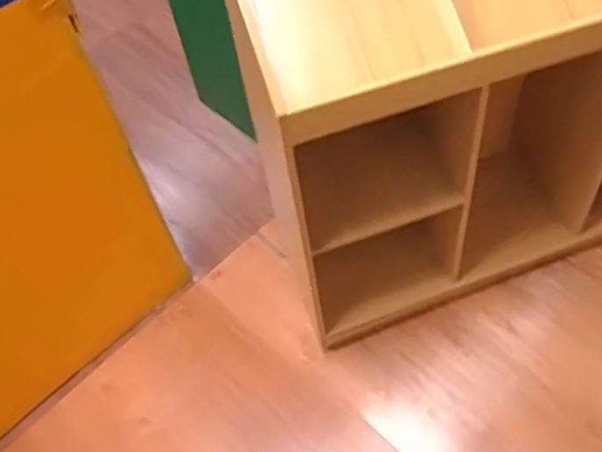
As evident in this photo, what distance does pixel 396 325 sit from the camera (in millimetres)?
1450

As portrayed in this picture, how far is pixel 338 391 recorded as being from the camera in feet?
4.584

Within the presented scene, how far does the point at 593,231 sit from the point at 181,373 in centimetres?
99.7

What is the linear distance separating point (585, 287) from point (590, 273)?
40 mm

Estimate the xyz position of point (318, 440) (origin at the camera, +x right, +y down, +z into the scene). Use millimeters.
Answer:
(41, 425, 1334)

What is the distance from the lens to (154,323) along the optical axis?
5.026 feet

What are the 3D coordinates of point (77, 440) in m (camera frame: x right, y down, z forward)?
(-0.448, 0.431, 1.407)

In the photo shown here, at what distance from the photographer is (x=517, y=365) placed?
4.512ft

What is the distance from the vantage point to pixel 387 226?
116.1 cm

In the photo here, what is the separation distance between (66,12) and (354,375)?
904mm

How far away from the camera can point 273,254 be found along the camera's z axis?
1571mm

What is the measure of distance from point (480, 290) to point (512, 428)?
30.1 centimetres

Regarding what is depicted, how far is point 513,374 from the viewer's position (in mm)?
1368

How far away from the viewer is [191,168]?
5.922 feet

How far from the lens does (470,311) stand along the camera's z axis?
1.445 metres

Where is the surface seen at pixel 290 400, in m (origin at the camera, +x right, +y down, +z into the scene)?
(-0.016, 0.362, 1.402)
